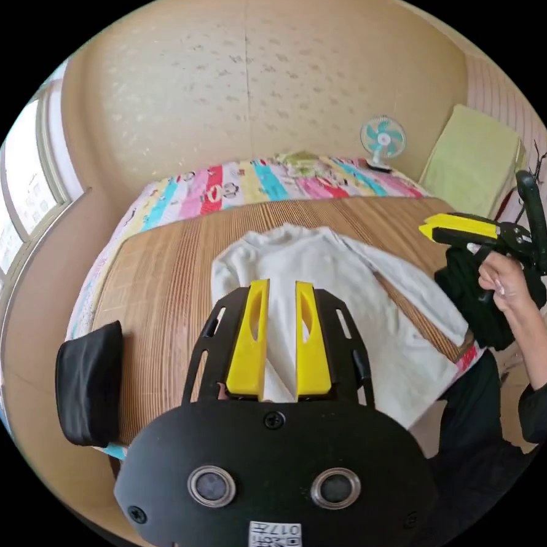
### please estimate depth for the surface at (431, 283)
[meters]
0.36 m

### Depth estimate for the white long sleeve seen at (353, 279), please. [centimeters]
40 cm

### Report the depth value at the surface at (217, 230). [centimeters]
59 cm

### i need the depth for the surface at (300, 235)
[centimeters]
54 cm

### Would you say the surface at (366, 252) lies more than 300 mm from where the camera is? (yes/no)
Yes

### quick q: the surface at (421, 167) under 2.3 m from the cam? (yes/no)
Yes

